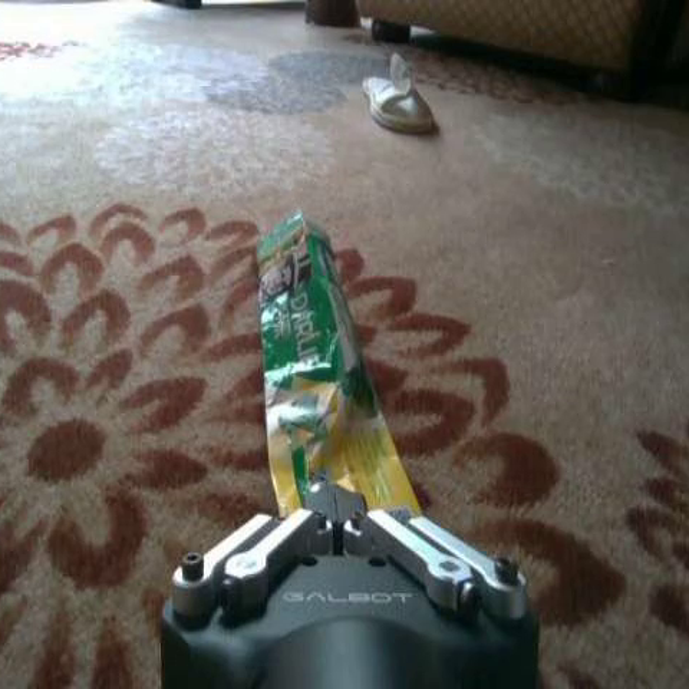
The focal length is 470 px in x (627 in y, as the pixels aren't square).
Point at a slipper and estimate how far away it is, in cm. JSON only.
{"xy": [396, 101], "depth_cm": 78.7}
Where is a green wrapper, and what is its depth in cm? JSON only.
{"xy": [310, 365], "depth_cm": 29.0}
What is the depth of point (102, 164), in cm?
57.7
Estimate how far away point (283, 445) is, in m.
0.257
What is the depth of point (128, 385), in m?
0.302
